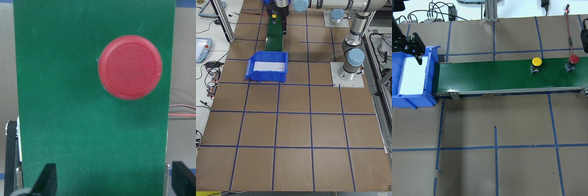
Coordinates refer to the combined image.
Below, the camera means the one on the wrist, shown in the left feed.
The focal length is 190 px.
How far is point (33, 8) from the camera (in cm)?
16.9
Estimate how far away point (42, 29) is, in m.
0.172
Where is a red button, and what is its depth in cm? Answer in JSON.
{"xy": [130, 67], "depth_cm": 15.8}
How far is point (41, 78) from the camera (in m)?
0.180
